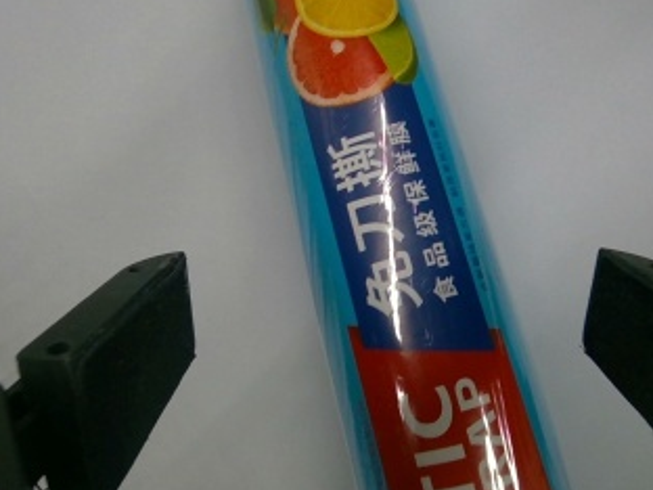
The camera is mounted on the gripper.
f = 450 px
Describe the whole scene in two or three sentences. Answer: A long, shiny package of plastic food wrap lies on a plain white surface, running off the top and bottom of the view. Its label has Chinese writing, partly visible English lettering and pictures of cut citrus fruit. Two dark gripper fingers are open on either side of it.
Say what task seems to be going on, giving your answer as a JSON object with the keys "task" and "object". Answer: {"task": "the open gripper appears to be positioned to grasp or release an item", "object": "package of plastic food wrap"}
Estimate the true distance between the spot at x=505, y=225 and the point at x=411, y=269. Give it in m. Just the number. Answer: 0.077
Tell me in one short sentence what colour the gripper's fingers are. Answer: The gripper's fingers are black.
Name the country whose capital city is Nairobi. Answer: Kenya
how far away is the spot at x=82, y=78 from the camera in this shot
Give it in m. Just the number. Answer: 0.210
Would the spot at x=21, y=30 be farther from the viewpoint than the spot at x=373, y=132? Reply YES or NO. Answer: YES
The point at x=411, y=269 and the spot at x=505, y=225: which of them is farther from the lens? Answer: spot at x=505, y=225
